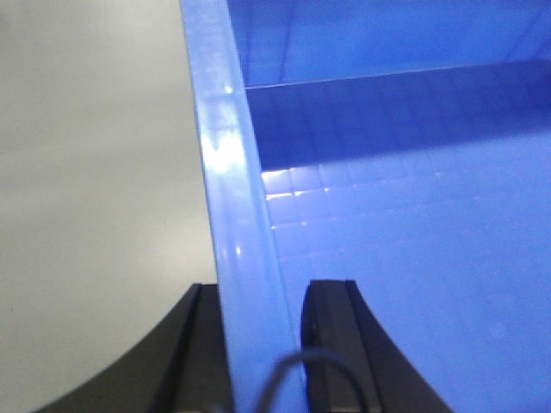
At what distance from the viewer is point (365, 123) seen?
321 mm

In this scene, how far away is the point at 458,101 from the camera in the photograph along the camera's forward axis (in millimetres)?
348

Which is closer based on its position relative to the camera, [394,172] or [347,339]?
[347,339]

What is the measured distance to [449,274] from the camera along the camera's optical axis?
0.878ft

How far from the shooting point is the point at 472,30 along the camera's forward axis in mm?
329

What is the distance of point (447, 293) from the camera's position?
26.1 centimetres

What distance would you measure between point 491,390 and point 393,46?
240 mm

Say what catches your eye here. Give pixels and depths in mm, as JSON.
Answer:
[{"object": "blue bin", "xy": [396, 259], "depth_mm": 270}]

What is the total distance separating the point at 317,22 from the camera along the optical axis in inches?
11.08

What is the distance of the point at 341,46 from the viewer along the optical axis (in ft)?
1.020

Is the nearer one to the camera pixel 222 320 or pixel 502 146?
pixel 222 320

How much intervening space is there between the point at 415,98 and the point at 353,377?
0.302 metres

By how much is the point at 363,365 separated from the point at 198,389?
1.23 inches

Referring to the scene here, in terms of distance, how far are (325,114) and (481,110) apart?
0.428 feet

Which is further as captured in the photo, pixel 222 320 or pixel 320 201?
pixel 320 201

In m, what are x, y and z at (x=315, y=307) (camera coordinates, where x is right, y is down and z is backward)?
(0.012, 0.028, -0.099)

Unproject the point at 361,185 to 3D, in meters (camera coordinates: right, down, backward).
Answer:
(0.066, -0.002, -0.292)

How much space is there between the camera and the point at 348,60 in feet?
1.075
